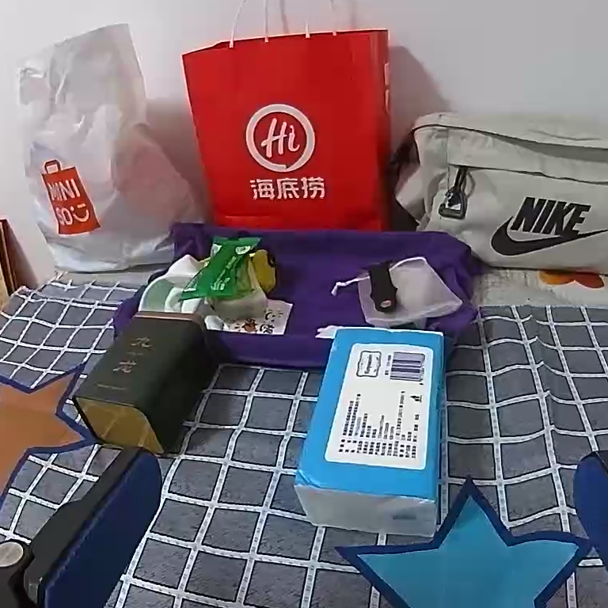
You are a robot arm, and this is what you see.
Could a hand that only just wraps around the blue box at column 369, row 464 manage to wrap around the grey Nike bag at column 537, row 192?
=> No
Photographed from the same distance, which would take up fewer pixels in the image, the grey Nike bag at column 537, row 192 or the blue box at column 369, row 464?
=> The blue box
